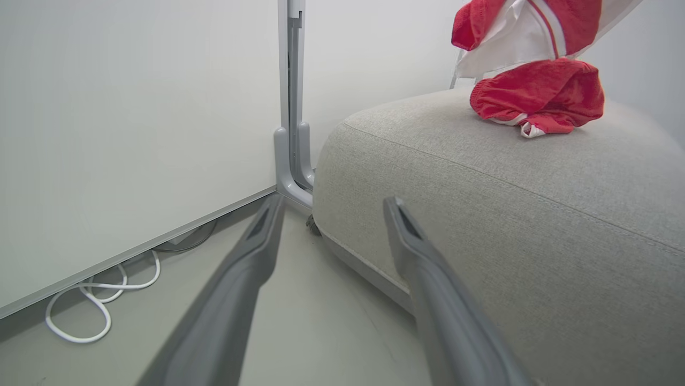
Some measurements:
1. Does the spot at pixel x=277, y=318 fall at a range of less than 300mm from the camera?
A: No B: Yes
A
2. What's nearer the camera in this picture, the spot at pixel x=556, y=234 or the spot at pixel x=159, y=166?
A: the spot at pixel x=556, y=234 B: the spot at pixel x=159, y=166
A
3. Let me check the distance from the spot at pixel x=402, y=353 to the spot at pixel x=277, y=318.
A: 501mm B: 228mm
B
